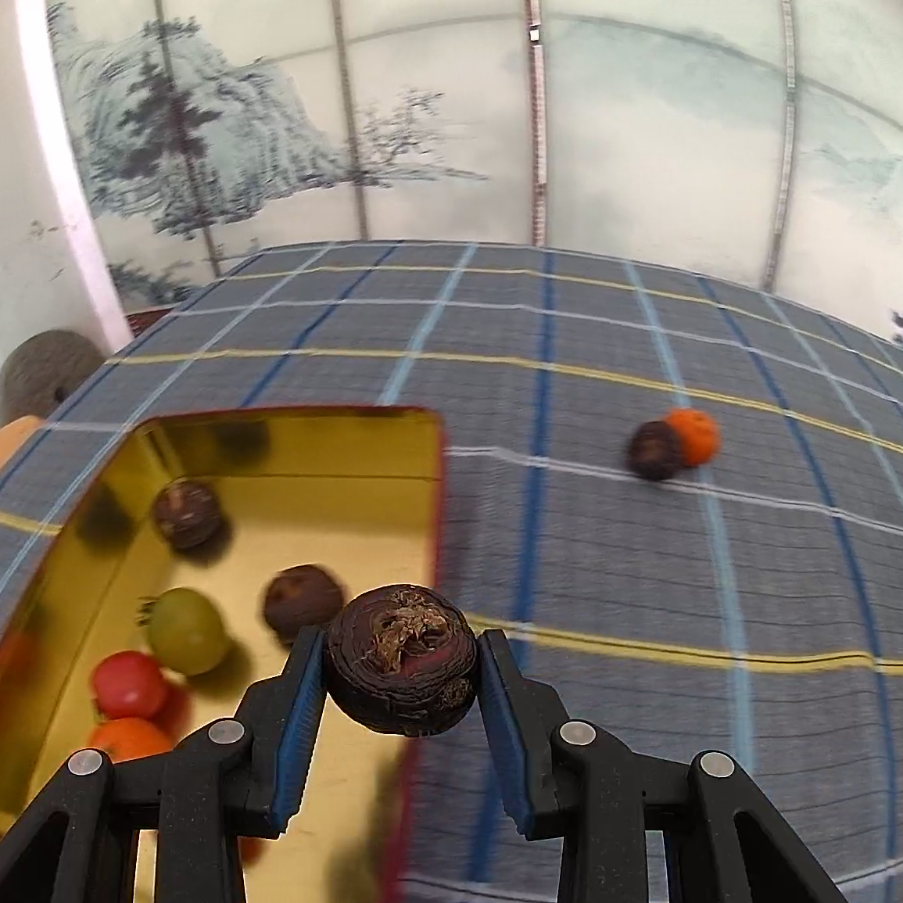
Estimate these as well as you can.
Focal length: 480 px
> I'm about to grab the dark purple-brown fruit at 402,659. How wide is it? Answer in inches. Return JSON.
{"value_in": 1.3}
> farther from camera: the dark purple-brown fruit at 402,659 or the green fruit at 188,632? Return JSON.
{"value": "green fruit"}
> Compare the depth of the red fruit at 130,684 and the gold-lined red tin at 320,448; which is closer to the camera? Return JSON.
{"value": "red fruit"}
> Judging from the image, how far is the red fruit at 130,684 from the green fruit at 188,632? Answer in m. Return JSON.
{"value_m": 0.034}
